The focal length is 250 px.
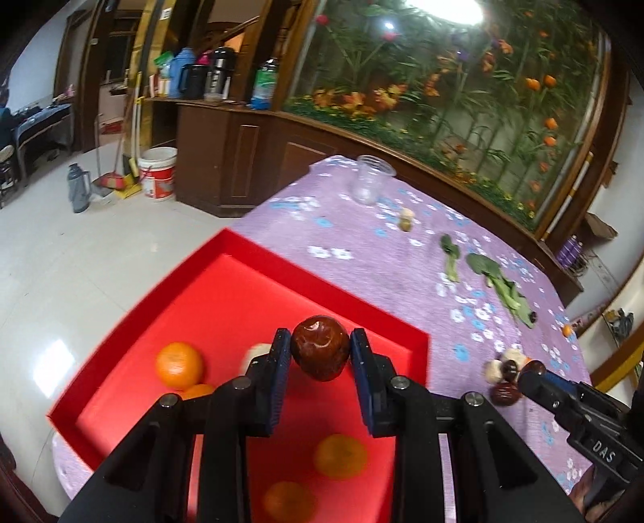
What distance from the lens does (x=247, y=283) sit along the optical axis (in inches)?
9.15

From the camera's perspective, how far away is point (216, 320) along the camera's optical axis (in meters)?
0.19

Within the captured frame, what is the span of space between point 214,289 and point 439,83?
55.00 inches

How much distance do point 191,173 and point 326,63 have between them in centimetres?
106.4

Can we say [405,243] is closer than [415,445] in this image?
No

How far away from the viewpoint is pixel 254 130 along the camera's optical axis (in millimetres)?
1213

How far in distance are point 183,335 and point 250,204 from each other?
1530mm

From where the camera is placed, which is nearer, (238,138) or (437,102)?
(437,102)

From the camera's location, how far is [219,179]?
1341mm

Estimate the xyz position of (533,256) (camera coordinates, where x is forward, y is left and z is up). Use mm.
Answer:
(1181, -1398, 97)

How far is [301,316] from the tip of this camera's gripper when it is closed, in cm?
10.1

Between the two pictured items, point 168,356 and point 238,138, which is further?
point 238,138

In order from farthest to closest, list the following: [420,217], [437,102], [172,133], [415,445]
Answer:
[172,133], [437,102], [420,217], [415,445]

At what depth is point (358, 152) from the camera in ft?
3.94

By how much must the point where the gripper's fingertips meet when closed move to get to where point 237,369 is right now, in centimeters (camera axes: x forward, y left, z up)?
(4.1, 6.4, -4.1)

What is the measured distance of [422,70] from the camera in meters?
0.88

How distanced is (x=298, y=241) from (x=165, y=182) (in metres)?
1.62

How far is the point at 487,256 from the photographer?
0.51 m

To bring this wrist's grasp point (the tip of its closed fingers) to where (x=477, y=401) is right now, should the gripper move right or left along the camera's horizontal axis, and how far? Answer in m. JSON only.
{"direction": "right", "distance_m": 0.050}

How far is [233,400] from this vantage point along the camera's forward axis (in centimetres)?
6.4

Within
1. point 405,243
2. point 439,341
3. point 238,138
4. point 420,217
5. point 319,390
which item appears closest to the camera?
point 319,390

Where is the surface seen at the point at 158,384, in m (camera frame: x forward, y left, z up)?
(0.137, 0.118, -0.082)

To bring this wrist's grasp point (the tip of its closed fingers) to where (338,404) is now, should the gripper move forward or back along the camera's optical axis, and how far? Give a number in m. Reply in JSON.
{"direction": "forward", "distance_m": 0.047}

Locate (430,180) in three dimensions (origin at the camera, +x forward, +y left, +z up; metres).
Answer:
(1.175, -0.584, 0.485)

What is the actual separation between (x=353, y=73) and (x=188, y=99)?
0.96 meters

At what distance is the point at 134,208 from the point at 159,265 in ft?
2.14

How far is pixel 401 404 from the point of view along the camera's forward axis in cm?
6.6
